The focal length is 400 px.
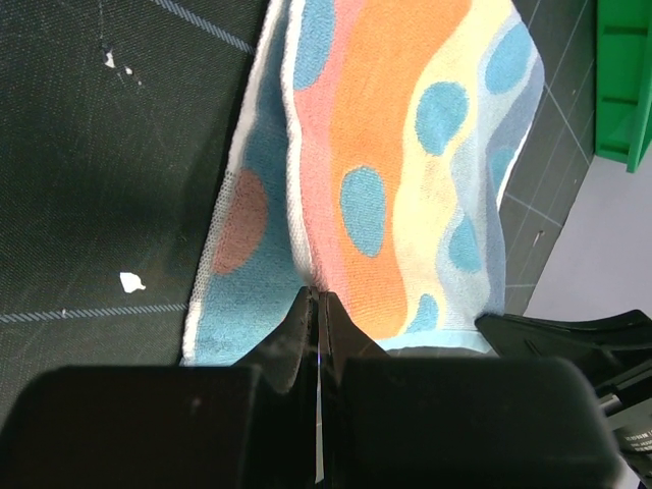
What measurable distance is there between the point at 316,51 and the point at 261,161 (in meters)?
0.051

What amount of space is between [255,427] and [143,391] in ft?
0.034

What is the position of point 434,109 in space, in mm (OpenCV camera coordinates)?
(63, -81, 235)

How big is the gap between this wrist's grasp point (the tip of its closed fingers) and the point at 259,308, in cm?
5.8

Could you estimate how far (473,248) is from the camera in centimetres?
29.5

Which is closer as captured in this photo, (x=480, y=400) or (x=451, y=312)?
(x=480, y=400)

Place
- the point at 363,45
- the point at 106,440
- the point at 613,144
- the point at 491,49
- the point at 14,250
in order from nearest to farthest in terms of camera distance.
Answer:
1. the point at 106,440
2. the point at 14,250
3. the point at 363,45
4. the point at 491,49
5. the point at 613,144

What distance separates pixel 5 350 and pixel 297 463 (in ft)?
0.380

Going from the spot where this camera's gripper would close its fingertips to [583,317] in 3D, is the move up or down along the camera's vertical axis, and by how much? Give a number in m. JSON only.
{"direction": "down", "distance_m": 0.109}

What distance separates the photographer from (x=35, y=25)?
105mm

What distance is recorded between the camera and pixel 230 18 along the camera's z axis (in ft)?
0.462

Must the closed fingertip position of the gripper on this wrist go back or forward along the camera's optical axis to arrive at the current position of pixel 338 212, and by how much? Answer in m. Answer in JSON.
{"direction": "forward", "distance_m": 0.041}

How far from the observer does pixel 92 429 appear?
0.099 feet

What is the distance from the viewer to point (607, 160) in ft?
2.281

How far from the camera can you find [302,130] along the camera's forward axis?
6.57 inches

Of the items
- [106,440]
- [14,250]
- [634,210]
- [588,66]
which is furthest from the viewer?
[634,210]

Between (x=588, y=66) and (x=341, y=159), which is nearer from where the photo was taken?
(x=341, y=159)

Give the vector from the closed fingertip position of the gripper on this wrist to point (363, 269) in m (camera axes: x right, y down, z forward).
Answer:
(0.022, -0.007, 0.053)

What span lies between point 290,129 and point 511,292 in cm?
53.5

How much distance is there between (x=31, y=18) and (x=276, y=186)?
0.097m

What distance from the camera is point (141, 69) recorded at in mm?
126

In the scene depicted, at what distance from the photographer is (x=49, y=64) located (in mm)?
109

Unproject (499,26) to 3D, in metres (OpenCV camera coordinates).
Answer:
(0.111, -0.141, 0.254)

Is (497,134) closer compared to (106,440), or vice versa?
(106,440)

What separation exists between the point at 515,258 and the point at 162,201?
50.0cm

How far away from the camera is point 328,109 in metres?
0.178

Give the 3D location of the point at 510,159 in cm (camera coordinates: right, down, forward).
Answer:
(15.0, -7.1, 32.4)
